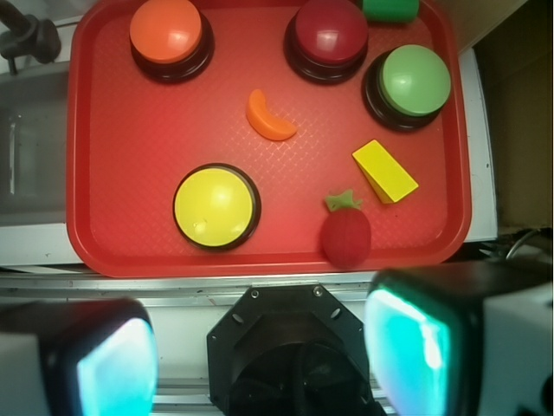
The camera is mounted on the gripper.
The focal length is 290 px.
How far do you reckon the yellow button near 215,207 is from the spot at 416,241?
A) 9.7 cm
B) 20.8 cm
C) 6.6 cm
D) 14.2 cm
B) 20.8 cm

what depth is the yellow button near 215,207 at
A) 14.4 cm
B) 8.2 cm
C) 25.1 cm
C) 25.1 cm

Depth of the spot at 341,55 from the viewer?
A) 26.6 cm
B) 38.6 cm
A) 26.6 cm

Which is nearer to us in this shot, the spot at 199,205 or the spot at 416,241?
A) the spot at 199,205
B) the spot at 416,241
A) the spot at 199,205

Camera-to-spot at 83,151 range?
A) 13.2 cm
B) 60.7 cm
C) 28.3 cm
C) 28.3 cm

